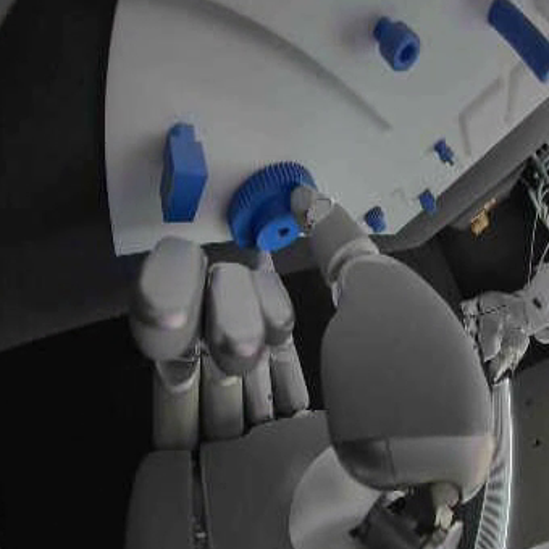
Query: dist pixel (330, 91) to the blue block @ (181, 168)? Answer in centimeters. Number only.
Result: 7.2
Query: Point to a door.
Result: Door not visible.
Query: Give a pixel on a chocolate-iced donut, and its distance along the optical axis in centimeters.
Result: Can't see any chocolate-iced donut.
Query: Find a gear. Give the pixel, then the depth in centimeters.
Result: (272, 207), 12.1cm
